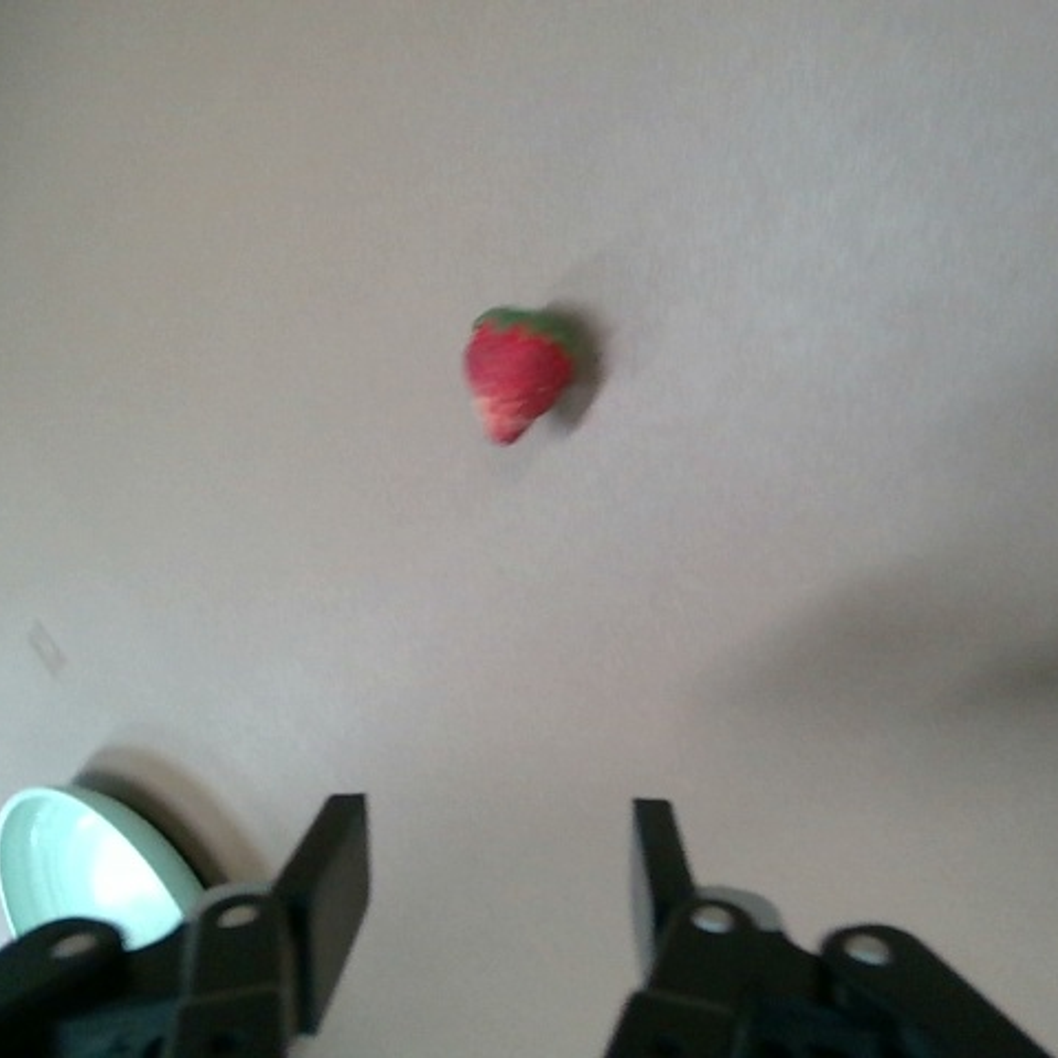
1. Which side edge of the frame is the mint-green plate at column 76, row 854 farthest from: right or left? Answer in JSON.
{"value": "right"}
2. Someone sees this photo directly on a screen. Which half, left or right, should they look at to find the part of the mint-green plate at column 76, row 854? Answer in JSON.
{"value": "left"}
